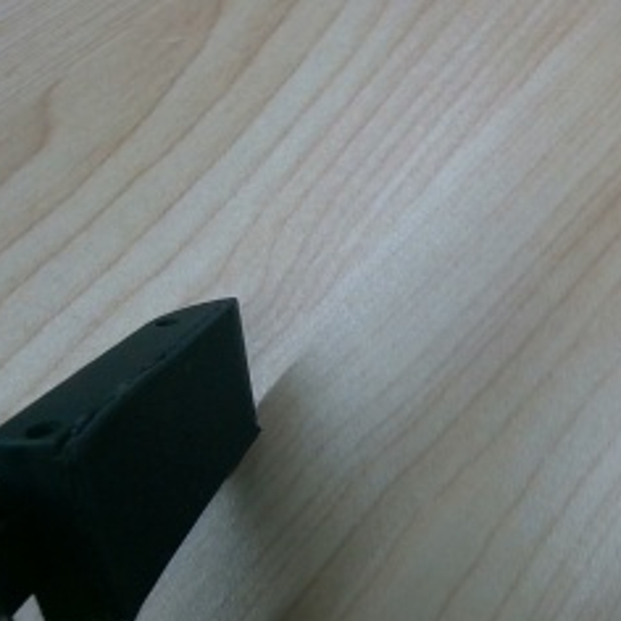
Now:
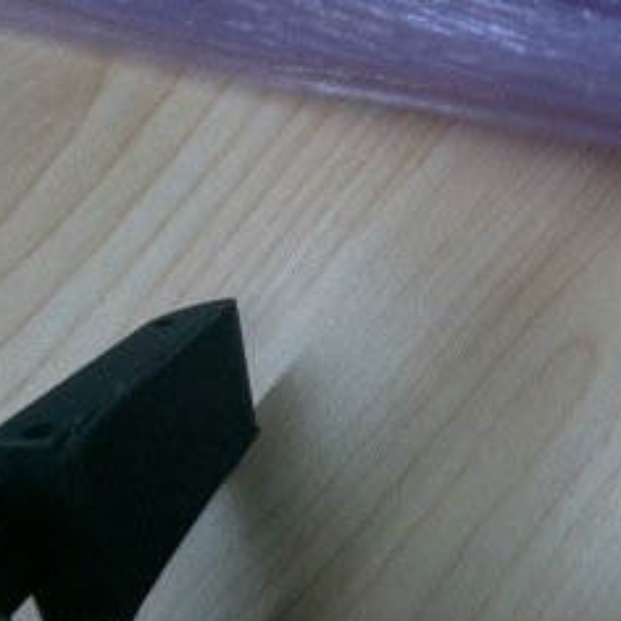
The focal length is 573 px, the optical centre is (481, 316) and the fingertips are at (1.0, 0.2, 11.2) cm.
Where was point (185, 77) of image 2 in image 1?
[298, 5]
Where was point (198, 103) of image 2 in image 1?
[313, 29]
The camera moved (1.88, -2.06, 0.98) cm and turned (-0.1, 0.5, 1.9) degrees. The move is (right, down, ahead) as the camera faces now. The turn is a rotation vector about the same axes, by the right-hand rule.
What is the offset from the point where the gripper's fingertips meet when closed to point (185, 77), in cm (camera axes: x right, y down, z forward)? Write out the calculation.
Same point in image 1: (298, 5)
Lens distortion: small
Corrected for the turn = (298, 5) rotated by (0.1, -0.5, -1.9) degrees = (282, 9)
Shift in x = 282 - 185 = 97 px
Pixels from centre = 282 - 481 = -199 px
Depth = (focal length * move right - pixels from centre * move ahead) / shift = (573 * 1.88 - (-199) * 0.98) / 97 = (1077.24 - (-195.02)) / 97 = 1272.26 / 97 = 13.1 cm
Right of the camera = (x - centre x) * depth / focal length = (185 - 481) * 13.1 / 573 = -6.8 cm
Down from the camera = (y - centre y) * depth / focal length = (77 - 316) * 13.1 / 573 = -5.5 cm
Offset = (right, down, depth) - fingertips = (-6.8, -5.5, 13.1) - (1.0, 0.2, 11.2) = (-7.8, -5.7, 1.9) cm
Between the fingers? no
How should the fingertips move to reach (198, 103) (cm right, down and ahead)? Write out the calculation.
Same point in image 1: (313, 29)
Lens distortion: small
Corrected for the turn = (313, 29) rotated by (0.1, -0.5, -1.9) degrees = (298, 33)
Shift in x = 298 - 198 = 100 px
Pixels from centre = 298 - 481 = -183 px
Depth = (focal length * move right - pixels from centre * move ahead) / shift = (573 * 1.88 - (-183) * 0.98) / 100 = (1077.24 - (-179.34)) / 100 = 1256.58 / 100 = 12.6 cm
Right of the camera = (x - centre x) * depth / focal length = (198 - 481) * 12.6 / 573 = -6.2 cm
Down from the camera = (y - centre y) * depth / focal length = (103 - 316) * 12.6 / 573 = -4.7 cm
Offset = (right, down, depth) - fingertips = (-6.2, -4.7, 12.6) - (1.0, 0.2, 11.2) = (-7.2, -4.9, 1.4) cm
Between the fingers? no
